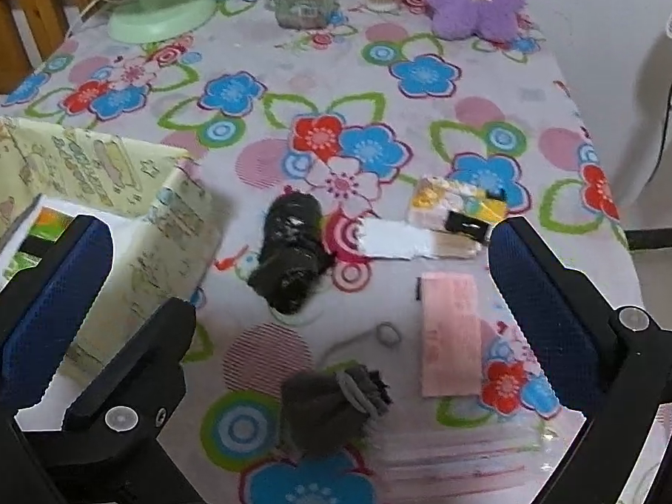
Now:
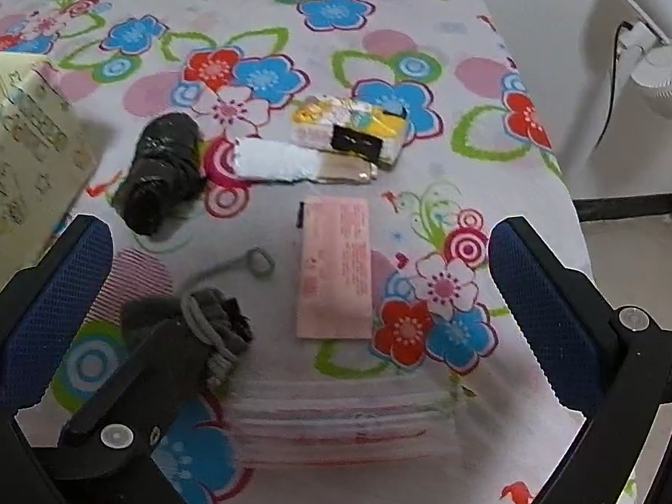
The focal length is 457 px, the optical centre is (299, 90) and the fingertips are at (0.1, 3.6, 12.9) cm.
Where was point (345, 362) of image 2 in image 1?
[460, 414]
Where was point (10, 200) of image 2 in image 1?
[161, 290]
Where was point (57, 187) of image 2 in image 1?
[194, 267]
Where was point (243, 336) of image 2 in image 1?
[386, 400]
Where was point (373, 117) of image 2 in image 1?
[480, 202]
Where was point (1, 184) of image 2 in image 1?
[154, 278]
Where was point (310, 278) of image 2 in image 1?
[432, 347]
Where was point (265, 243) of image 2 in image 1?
[390, 316]
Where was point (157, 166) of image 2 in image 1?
[302, 256]
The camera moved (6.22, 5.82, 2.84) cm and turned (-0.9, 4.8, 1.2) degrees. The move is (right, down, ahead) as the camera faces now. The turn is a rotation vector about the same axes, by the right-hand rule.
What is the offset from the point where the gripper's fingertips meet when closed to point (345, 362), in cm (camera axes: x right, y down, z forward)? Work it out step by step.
Same point in image 1: (460, 414)
Lens distortion: too large to triangulate
Depth by eye ≈ 20.0 cm
Right of the camera ≈ 2.3 cm
Down from the camera ≈ 13.7 cm
From the fingertips = (right, down, depth) − fingertips = (2.3, 13.7, 20.0) − (0.1, 3.6, 12.9) = (2.2, 10.1, 7.1) cm
If I closed now, would that point be between the fingertips? no
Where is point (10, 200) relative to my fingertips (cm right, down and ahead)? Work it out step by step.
Same point in image 1: (161, 290)
Lens distortion: too large to triangulate
Depth by eye ≈ 21.9 cm
Right of the camera ≈ -16.6 cm
Down from the camera ≈ 6.3 cm
From the fingertips = (right, down, depth) − fingertips = (-16.6, 6.3, 21.9) − (0.1, 3.6, 12.9) = (-16.7, 2.7, 9.0) cm
If I closed now, would that point be between the fingertips? no
